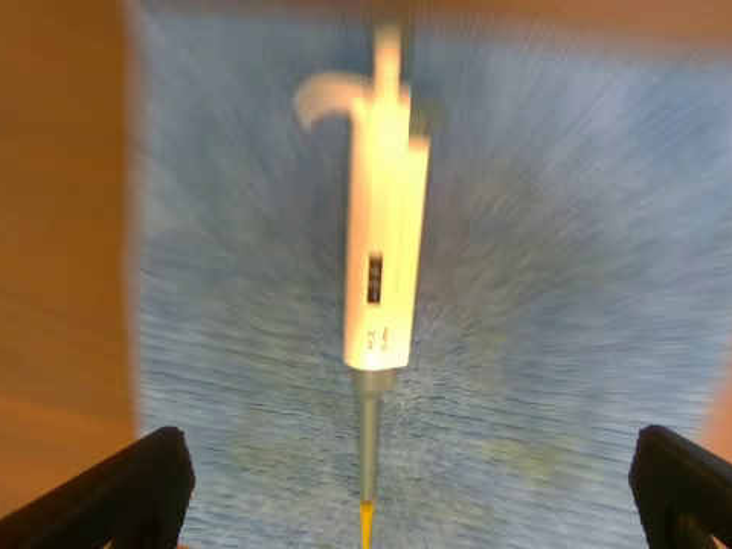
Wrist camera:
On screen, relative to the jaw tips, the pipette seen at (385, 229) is higher.
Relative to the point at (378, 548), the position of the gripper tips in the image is higher.
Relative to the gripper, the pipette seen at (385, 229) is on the left.
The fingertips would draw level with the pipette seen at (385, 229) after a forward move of 14.2cm.
